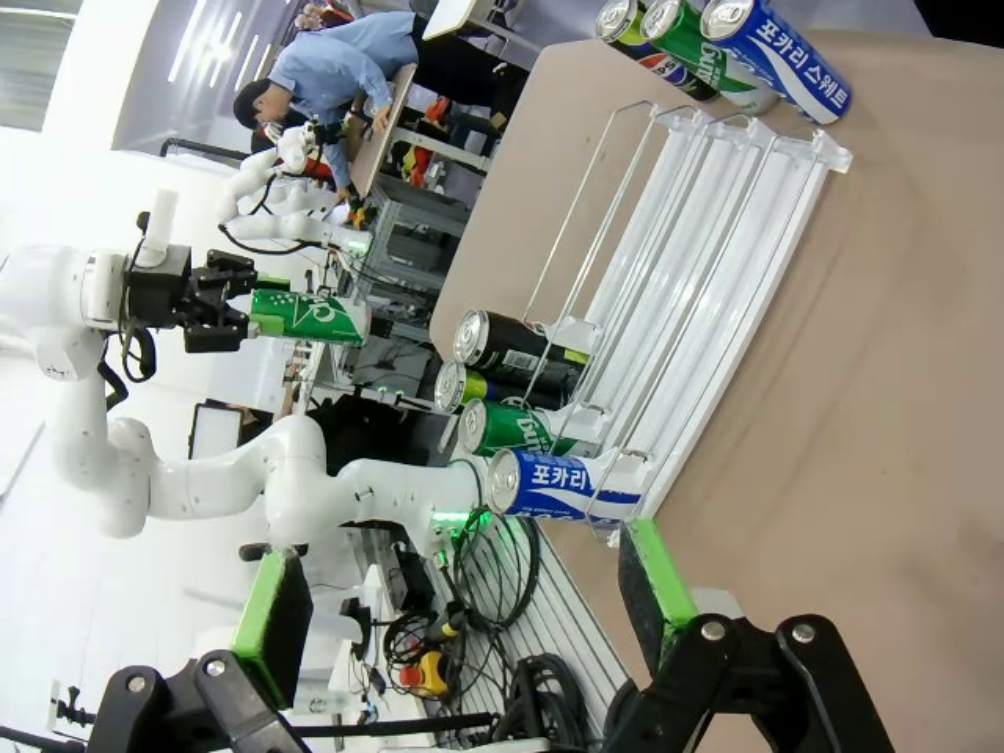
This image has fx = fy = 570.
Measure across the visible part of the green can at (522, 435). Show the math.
Real size ~ 13.8 cm
Edge pixels: (459, 424), (597, 448)
Size in pixels = sqrt((597 - 459)**2 + (448 - 424)**2) = 140 px
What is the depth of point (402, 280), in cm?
259.6
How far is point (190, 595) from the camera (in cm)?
265.8
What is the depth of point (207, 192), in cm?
341.0
